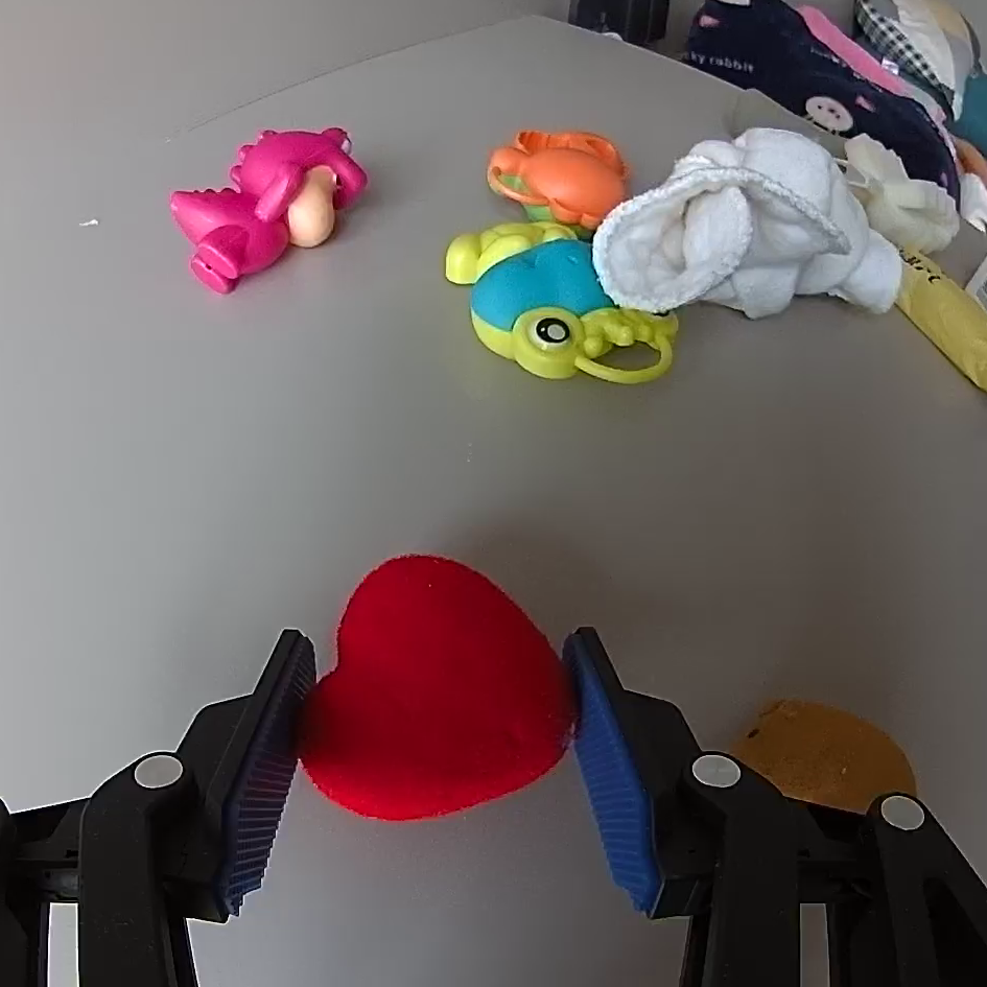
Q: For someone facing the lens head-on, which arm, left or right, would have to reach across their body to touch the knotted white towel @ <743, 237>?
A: right
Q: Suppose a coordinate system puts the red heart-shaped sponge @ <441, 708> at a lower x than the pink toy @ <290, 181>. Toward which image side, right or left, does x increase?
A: left
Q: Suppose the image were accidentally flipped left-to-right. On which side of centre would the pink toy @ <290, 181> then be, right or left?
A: right
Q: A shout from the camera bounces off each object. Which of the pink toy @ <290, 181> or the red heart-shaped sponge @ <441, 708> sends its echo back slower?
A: the pink toy
